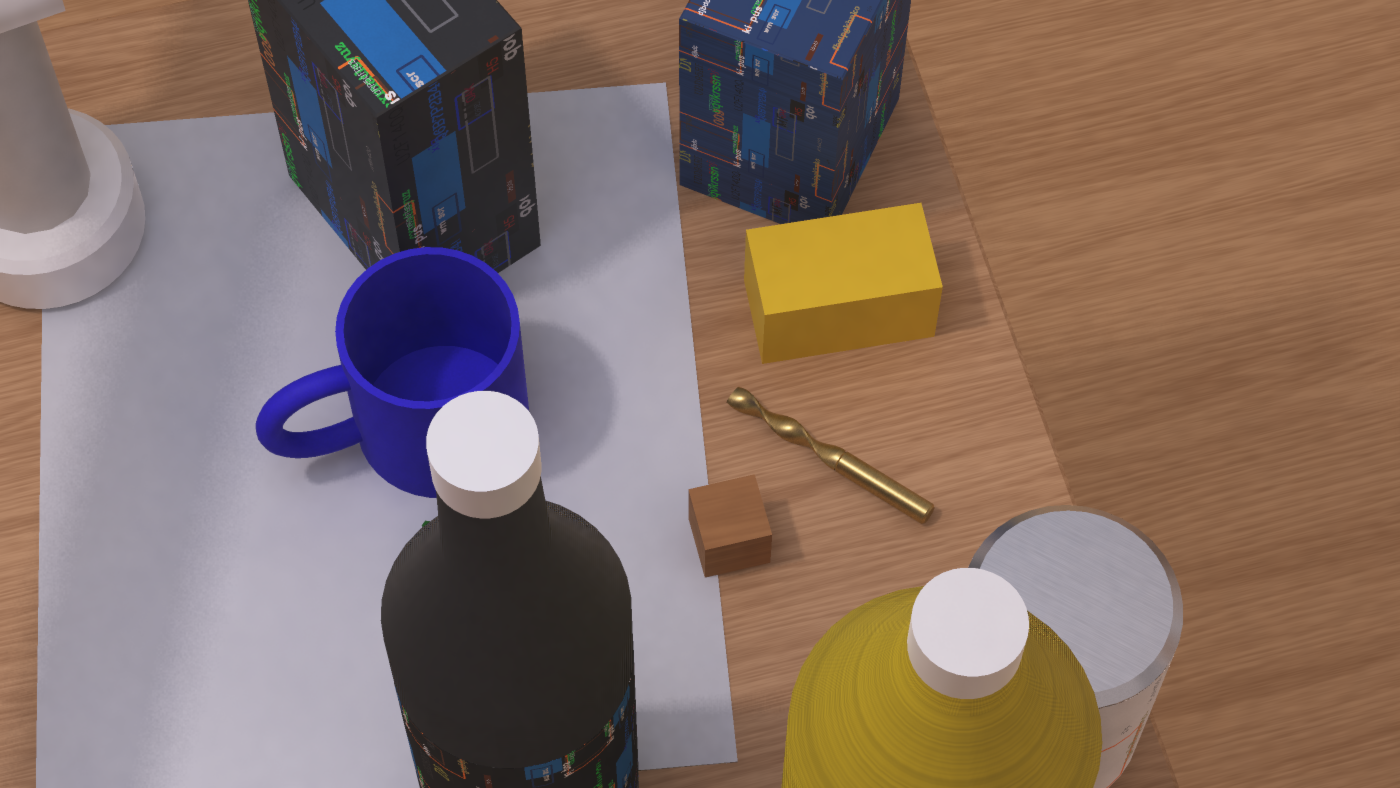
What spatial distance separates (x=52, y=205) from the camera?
1082 mm

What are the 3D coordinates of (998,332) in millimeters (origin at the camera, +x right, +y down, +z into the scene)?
(117, -24, 1116)

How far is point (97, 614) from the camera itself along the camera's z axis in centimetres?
105.8

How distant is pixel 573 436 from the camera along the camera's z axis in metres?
1.093

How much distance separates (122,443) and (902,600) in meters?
0.413

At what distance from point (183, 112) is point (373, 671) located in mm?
261

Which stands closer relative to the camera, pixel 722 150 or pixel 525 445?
pixel 525 445

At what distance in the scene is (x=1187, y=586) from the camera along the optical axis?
193.3 cm

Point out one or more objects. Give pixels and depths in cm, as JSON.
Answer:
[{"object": "mug", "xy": [407, 352], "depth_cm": 110.3}, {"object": "bottle", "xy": [509, 620], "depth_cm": 81.4}]

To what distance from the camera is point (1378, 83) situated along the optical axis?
212.1 cm

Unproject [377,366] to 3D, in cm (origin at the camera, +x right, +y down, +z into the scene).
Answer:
(-12.4, -1.1, 109.3)

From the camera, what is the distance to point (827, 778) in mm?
775

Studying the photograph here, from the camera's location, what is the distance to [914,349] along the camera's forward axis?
1112mm

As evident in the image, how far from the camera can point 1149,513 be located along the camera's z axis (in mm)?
1958

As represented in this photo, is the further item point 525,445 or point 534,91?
point 534,91

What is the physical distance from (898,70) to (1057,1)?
41.29 inches

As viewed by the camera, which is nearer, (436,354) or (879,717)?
(879,717)

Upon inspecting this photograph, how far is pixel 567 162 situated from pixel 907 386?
16.9 centimetres
